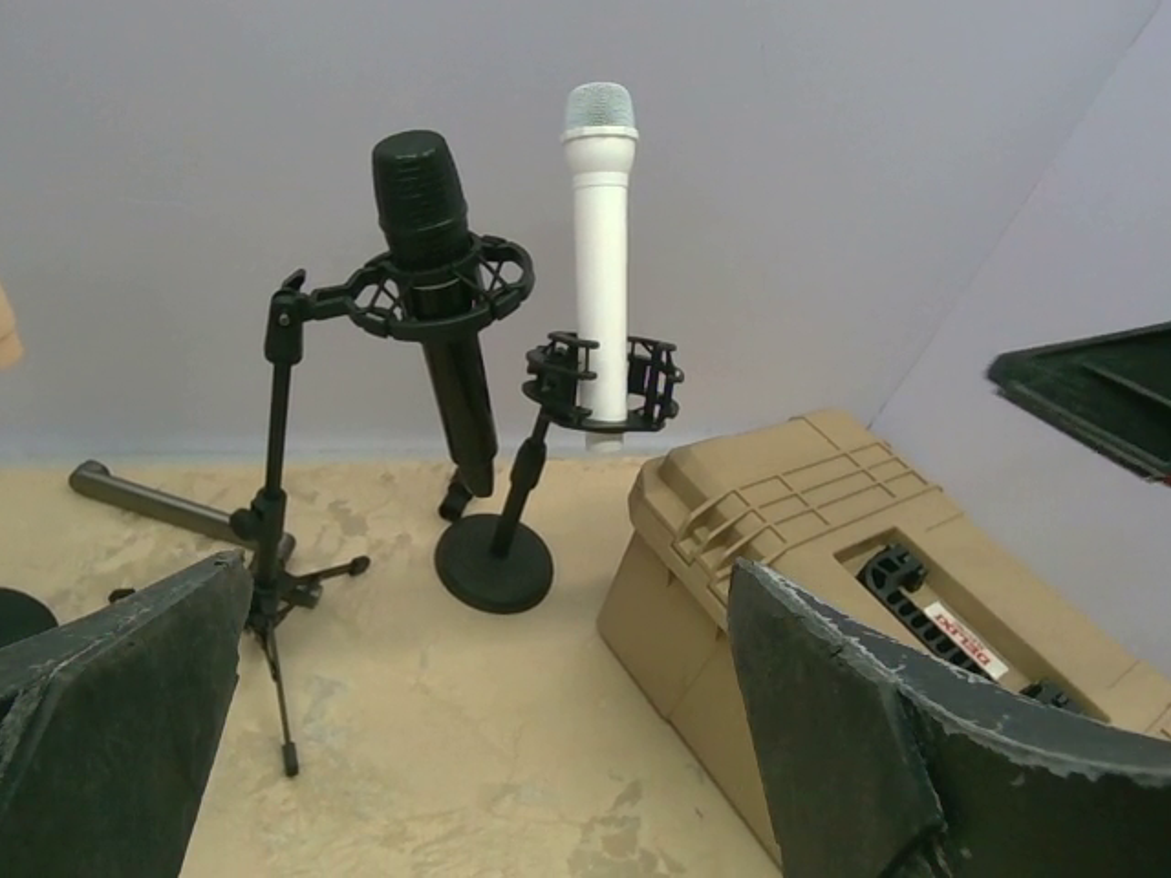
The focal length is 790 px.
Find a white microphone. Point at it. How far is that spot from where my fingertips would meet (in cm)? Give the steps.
Where the fingertips would meet: pixel (489, 575), depth: about 14.8 cm
White microphone: pixel (597, 128), depth: about 47.9 cm
Forward = object depth - fingertip depth = 47.9 - 14.8 = 33.1 cm
Right of the fingertips: about 4.8 cm
Down from the fingertips: about -21.8 cm
Total distance = sqrt(forward^2 + right^2 + down^2) = sqrt(33.1^2 + 4.8^2 + (-21.8)^2) = 39.9 cm
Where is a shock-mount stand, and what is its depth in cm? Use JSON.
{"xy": [494, 300], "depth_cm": 40.4}
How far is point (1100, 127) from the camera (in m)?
0.804
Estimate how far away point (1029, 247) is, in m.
0.879
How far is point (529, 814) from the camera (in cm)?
55.6
